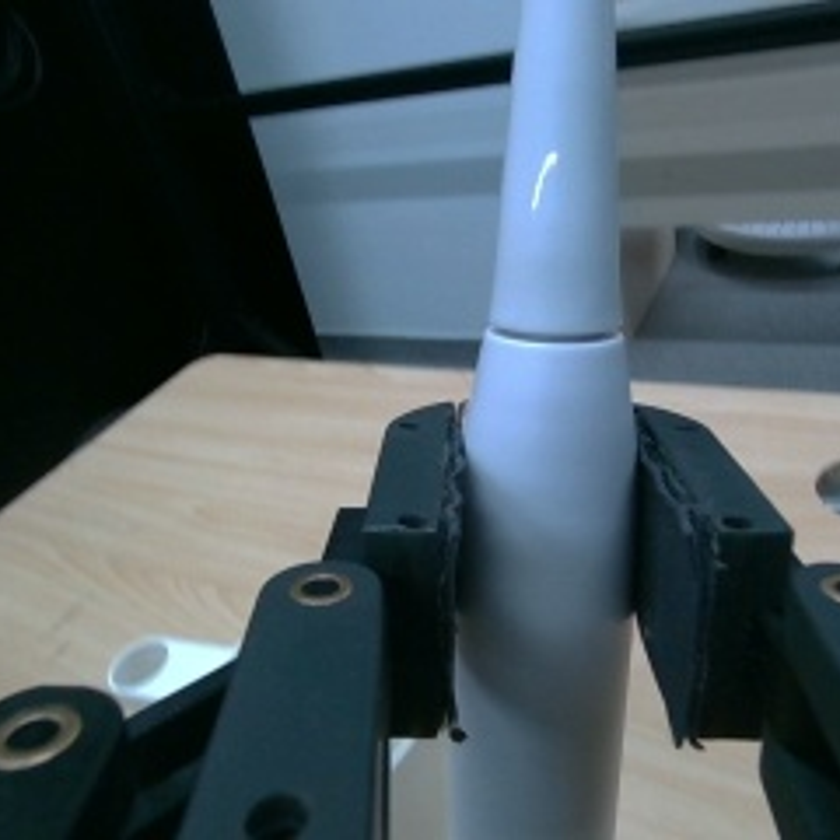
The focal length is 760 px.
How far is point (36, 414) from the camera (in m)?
1.387
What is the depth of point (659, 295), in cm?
184.7
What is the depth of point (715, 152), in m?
1.301
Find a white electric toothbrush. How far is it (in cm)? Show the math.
Location: (551, 428)
Edge pixels: (467, 417), (631, 423)
Apparent size = sqrt((631 - 467)^2 + (423 - 417)^2) = 164 px
True size: about 2.0 cm
Distance = focal length * true size / apparent size = 760 * 2.0 / 164 = 9.3 cm
